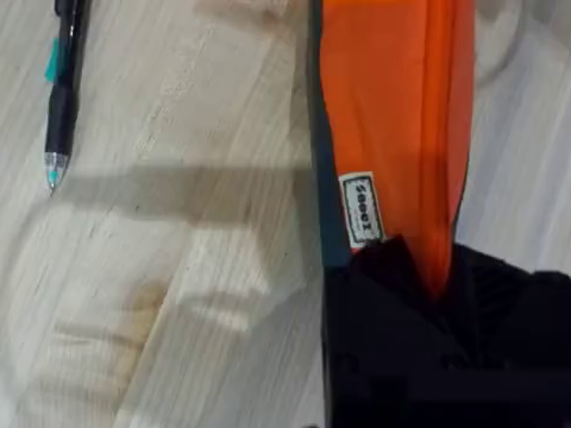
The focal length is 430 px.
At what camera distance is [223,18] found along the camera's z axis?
0.820 feet

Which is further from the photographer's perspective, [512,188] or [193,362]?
[512,188]

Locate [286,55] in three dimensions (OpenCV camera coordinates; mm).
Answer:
(1, -92, 254)

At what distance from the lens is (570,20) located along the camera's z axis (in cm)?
27.9

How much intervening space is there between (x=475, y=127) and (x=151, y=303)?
22.0 centimetres

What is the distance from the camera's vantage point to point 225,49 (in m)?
0.250

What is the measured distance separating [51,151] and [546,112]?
11.61 inches

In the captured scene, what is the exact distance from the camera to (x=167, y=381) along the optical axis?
0.783 ft

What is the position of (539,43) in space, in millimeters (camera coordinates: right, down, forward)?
(167, -113, 275)

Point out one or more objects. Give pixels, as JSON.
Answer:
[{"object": "orange fabric", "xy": [397, 107]}]

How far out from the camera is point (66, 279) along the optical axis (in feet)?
0.771

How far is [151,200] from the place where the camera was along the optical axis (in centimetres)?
24.2

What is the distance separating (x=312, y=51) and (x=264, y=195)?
9.0cm

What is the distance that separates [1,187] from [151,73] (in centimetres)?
9.7

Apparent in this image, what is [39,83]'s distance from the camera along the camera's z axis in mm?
237

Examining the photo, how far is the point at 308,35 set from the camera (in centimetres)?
25.6

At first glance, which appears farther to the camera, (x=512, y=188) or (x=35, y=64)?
(x=512, y=188)
